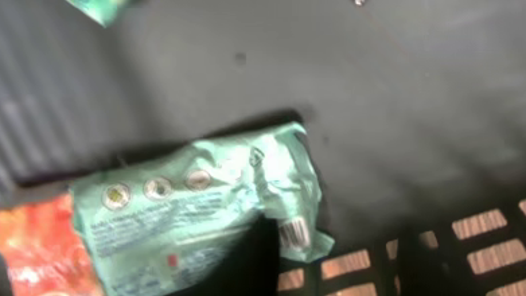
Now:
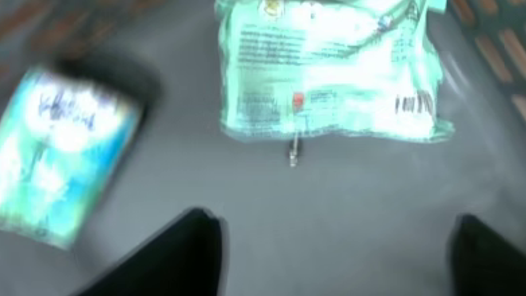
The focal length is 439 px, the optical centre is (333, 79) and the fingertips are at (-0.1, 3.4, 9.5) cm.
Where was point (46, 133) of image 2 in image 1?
out of view
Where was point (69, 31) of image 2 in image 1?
out of view
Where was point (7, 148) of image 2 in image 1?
out of view
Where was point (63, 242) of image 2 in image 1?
[102, 16]
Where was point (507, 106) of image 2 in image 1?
out of view
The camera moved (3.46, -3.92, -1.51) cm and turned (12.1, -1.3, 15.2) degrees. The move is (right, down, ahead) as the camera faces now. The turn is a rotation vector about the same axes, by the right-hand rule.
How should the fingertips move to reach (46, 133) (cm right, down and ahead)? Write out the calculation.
Same point in image 1: out of view, so can't triangulate
Depth ≈ 20.2 cm
Right of the camera ≈ -13.4 cm
Down from the camera ≈ 2.5 cm
Offset = (right, down, depth) - fingertips = (-13.4, 2.5, 20.2) - (-0.1, 3.4, 9.5) = (-13.3, -0.9, 10.7) cm
Between the fingers? no
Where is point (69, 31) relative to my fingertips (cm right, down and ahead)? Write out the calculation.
Same point in image 1: out of view, so can't triangulate
Depth ≈ 19.5 cm
Right of the camera ≈ -11.9 cm
Down from the camera ≈ -2.1 cm
Offset = (right, down, depth) - fingertips = (-11.9, -2.1, 19.5) - (-0.1, 3.4, 9.5) = (-11.8, -5.5, 10.0) cm
Between the fingers? no
